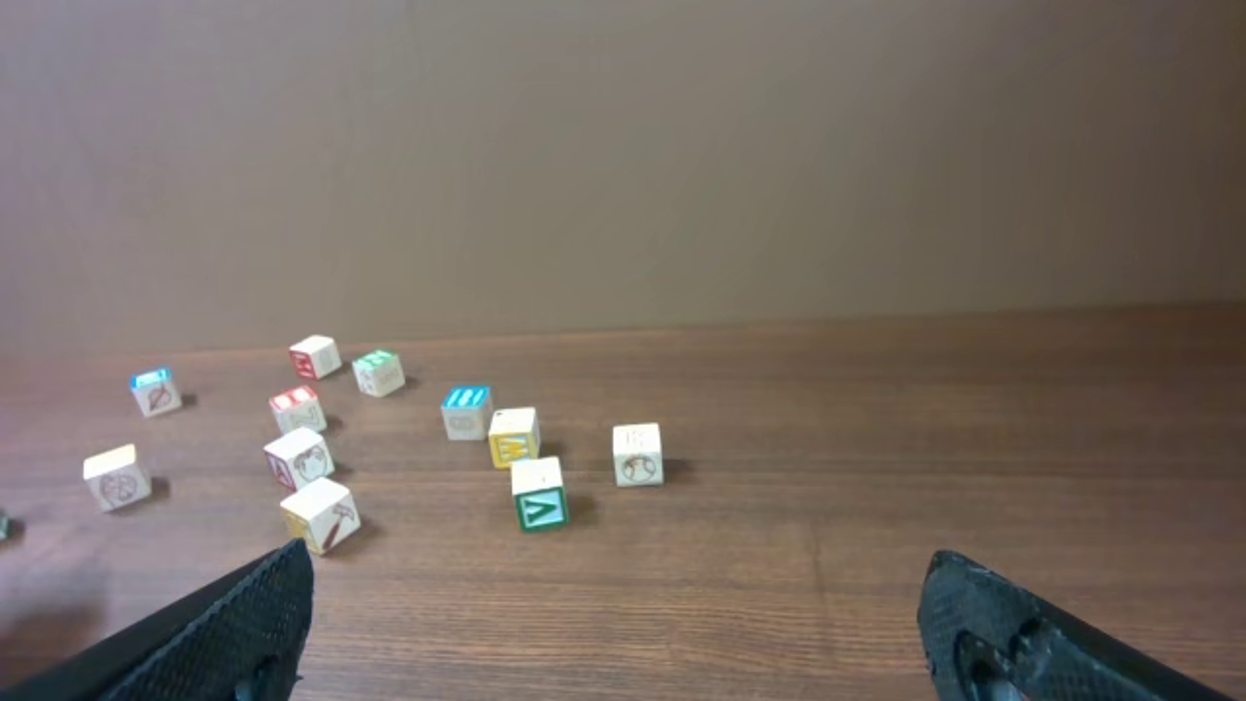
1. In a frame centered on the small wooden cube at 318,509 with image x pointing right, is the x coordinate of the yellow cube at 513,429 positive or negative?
positive
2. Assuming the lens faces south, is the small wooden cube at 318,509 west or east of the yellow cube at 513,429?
east
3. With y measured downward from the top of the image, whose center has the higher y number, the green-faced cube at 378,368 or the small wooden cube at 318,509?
the small wooden cube
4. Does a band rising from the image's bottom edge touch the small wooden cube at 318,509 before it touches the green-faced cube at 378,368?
yes
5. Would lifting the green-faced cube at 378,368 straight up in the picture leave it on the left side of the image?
yes
